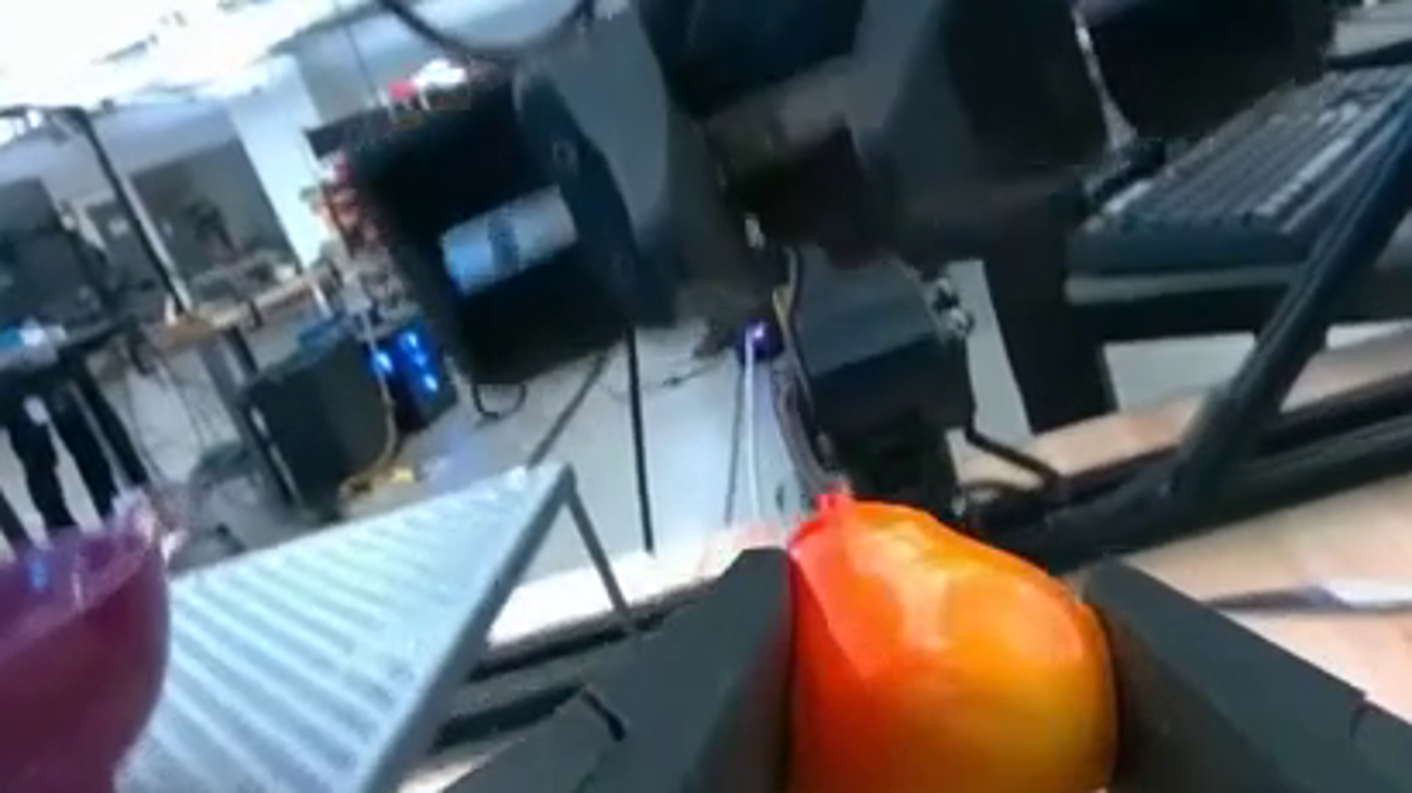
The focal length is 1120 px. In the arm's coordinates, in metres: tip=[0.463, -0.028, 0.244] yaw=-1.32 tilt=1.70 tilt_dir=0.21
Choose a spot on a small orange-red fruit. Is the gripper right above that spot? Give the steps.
Small orange-red fruit: pixel (939, 681)
Spot straight below the gripper: below the picture
Offset right in the picture ≈ -0.001 m
Offset up in the picture ≈ -0.021 m (measured parallel to the ground, though from here the point appears above the landing spot)
Picture right, in the arm's axes = (cos(yaw), sin(yaw)) = (cos(-1.32), sin(-1.32)) = (0.248, -0.969)
Picture up, in the arm's axes = (-sin(yaw), cos(yaw)) = (0.969, 0.248)
Move = offset right × picture right + offset up × picture up = -0.001 × (0.248, -0.969) + (-0.021) × (0.969, 0.248) = (-0.021, -0.004) m
New position = tip + move = (0.463, -0.028) + (-0.021, -0.004) = (0.442, -0.032) m
Distance to move = √((-0.021)² + (-0.004)²) = 0.021 m
Lined up (within 0.02 m)? 0.021 ≥ 0.02, so no
